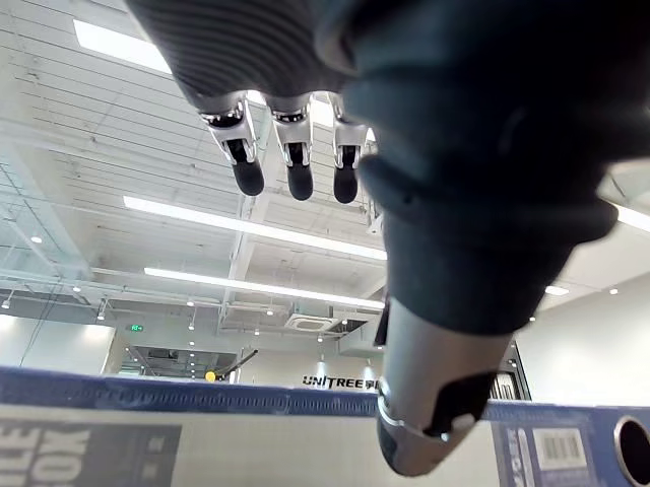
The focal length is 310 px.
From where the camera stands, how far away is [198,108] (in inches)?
3.89

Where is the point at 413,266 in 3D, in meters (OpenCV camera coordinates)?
(0.015, 0.002, 0.057)

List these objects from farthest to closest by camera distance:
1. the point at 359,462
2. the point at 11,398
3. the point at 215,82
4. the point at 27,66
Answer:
the point at 27,66 > the point at 359,462 > the point at 11,398 > the point at 215,82

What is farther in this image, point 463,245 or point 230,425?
point 230,425

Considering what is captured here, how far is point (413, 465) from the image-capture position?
3.32 inches

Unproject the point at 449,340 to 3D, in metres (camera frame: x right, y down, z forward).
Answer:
(0.023, 0.017, 0.061)

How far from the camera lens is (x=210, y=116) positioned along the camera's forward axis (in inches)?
4.37

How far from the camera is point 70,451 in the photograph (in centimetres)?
9.8

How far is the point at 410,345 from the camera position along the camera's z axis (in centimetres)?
6.6

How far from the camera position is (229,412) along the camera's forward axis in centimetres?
12.0

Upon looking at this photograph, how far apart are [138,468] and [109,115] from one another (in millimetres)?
2719

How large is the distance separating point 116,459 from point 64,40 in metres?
2.56

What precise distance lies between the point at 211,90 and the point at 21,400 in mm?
116

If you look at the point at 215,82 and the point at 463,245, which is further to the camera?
the point at 215,82

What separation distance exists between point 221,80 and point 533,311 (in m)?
0.09

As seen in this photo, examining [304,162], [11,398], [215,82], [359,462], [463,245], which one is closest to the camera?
[463,245]

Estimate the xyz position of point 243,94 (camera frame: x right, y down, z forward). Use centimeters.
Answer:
(-2.9, -5.0, 9.7)

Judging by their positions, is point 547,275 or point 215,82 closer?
point 547,275

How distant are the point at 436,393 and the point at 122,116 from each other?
273.5 centimetres

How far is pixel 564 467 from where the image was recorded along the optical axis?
171 millimetres

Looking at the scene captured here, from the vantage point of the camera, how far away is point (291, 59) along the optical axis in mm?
64

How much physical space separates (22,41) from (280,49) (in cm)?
272.3

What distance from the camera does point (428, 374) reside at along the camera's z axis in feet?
0.22
